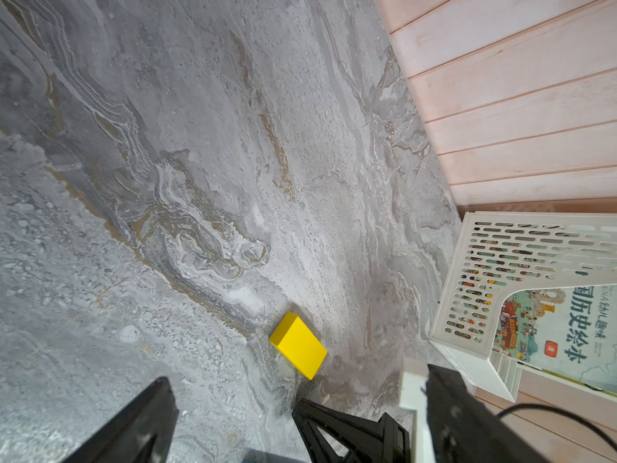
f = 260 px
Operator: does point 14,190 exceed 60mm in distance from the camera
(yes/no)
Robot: yes
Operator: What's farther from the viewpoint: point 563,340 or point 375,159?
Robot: The farther one is point 563,340.
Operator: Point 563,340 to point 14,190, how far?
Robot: It comes to 622mm.
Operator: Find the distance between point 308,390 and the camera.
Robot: The camera is 263mm from point 308,390.
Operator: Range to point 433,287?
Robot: Estimated at 454mm.
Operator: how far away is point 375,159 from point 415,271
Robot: ~184mm
